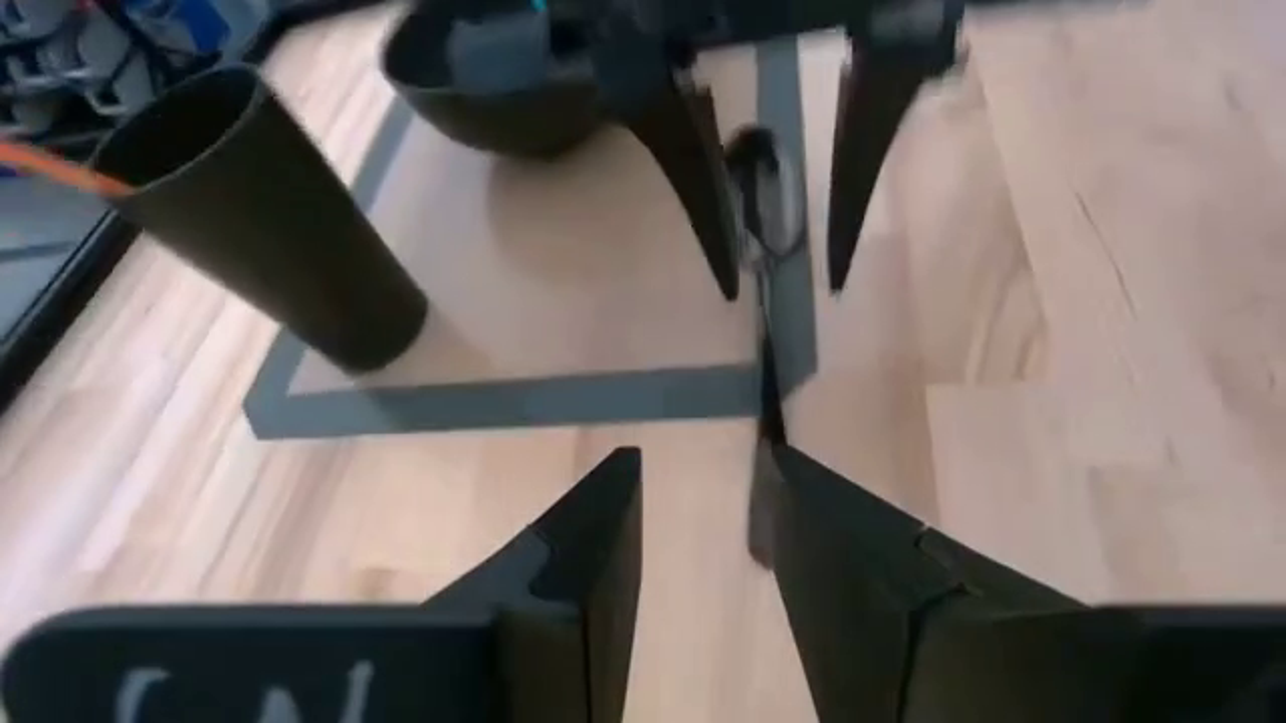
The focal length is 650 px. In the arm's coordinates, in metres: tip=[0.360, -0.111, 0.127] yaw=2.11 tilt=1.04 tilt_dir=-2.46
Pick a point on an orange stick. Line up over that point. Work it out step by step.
Orange stick: pixel (43, 159)
Going straight down, the gripper lands at: (780, 679)
Error right in the image ≈ -0.215 m
Error up in the image ≈ 0.137 m
Image right, in the arm's axes = (cos(yaw), sin(yaw)) = (cos(2.11), sin(2.11)) = (-0.513, 0.858)
Image up, in the arm's axes = (-sin(yaw), cos(yaw)) = (-0.858, -0.513)
Move = error right × image right + error up × image up = -0.215 × (-0.513, 0.858) + 0.137 × (-0.858, -0.513) = (-0.007, -0.255) m
New position = tip + move = (0.360, -0.111) + (-0.007, -0.255) = (0.353, -0.366) m
Length of the move = √((-0.007)² + (-0.255)²) = 0.255 m
Lined up before the move (within 0.02 m)? 0.255 ≥ 0.02, so no
